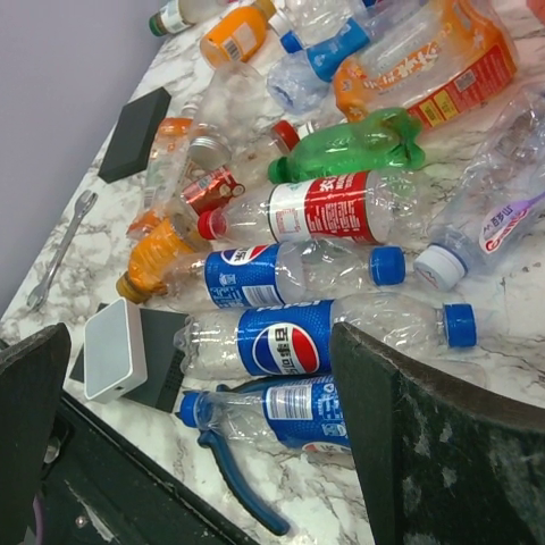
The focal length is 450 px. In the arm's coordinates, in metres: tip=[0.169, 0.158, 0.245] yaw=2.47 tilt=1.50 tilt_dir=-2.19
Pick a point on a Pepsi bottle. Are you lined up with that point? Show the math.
Pepsi bottle: pixel (229, 345)
Spot straight below the gripper: (405, 463)
Offset right in the image ≈ -0.100 m
Offset up in the image ≈ 0.093 m
Image right, in the arm's axes = (cos(yaw), sin(yaw)) = (cos(2.47), sin(2.47)) = (-0.783, 0.622)
Image up, in the arm's axes = (-sin(yaw), cos(yaw)) = (-0.622, -0.783)
Move = offset right * image right + offset up * image up = -0.100 * (-0.783, 0.622) + 0.093 * (-0.622, -0.783) = (0.020, -0.135) m
Goal = tip + move = (0.169, 0.158) + (0.020, -0.135) = (0.189, 0.023) m
Distance to move = sqrt(0.020^2 + (-0.135)^2) = 0.136 m
Lined up (within 0.02 m)? 0.136 >= 0.02, so no
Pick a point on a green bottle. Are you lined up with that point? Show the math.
Green bottle: pixel (376, 142)
Spot straight below the gripper: (405, 463)
Offset right in the image ≈ 0.054 m (measured in the arm's xy plane; from this camera angle, the point appears left of the landing spot)
Offset up in the image ≈ 0.232 m
Image right, in the arm's axes = (cos(yaw), sin(yaw)) = (cos(2.47), sin(2.47)) = (-0.783, 0.622)
Image up, in the arm's axes = (-sin(yaw), cos(yaw)) = (-0.622, -0.783)
Move = offset right * image right + offset up * image up = 0.054 * (-0.783, 0.622) + 0.232 * (-0.622, -0.783) = (-0.187, -0.148) m
Goal = tip + move = (0.169, 0.158) + (-0.187, -0.148) = (-0.018, 0.010) m
Distance to move = sqrt((-0.187)^2 + (-0.148)^2) = 0.238 m
Lined up (within 0.02 m)? 0.238 >= 0.02, so no
